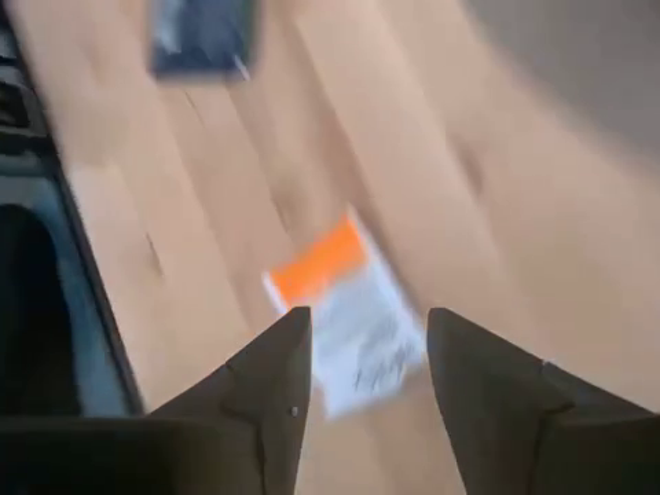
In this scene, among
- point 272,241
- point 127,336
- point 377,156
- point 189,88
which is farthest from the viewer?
point 127,336

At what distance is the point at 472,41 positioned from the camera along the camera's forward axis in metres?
0.19

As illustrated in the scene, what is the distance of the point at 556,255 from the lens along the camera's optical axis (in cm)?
17.6

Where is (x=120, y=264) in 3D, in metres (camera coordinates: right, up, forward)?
(-0.139, -0.011, 0.296)

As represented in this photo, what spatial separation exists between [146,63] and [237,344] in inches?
7.12

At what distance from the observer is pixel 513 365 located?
7.5 cm

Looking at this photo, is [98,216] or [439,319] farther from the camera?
[98,216]

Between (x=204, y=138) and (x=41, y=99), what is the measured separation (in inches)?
6.44

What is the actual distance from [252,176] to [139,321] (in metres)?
0.13

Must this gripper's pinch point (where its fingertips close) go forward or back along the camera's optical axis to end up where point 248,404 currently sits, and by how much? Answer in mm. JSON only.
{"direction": "back", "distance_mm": 49}

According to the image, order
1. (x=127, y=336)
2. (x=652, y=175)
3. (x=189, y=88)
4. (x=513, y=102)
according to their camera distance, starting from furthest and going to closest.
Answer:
(x=127, y=336) → (x=189, y=88) → (x=513, y=102) → (x=652, y=175)

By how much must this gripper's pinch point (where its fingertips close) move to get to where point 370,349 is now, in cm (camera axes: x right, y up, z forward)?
(0.9, -3.0, 10.5)

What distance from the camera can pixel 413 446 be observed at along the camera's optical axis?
0.679 ft

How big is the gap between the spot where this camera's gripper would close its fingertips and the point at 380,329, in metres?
0.10

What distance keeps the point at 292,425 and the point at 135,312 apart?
24.4 cm

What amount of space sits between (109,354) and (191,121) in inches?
6.63

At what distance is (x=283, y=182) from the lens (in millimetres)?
233

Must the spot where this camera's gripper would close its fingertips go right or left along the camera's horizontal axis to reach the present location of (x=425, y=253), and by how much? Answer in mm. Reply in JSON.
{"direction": "right", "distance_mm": 32}

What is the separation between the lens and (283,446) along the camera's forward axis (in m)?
0.07

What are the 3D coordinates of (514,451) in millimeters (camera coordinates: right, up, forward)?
(28, -31, 67)

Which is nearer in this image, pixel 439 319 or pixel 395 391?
pixel 439 319

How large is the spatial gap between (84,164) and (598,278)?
1.030ft

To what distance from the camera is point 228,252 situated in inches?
9.93

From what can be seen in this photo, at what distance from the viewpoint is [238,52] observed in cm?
23.9

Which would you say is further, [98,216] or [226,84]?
[98,216]

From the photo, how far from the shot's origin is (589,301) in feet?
0.56

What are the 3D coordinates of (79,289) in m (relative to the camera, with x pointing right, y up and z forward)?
(-0.180, -0.030, 0.320)
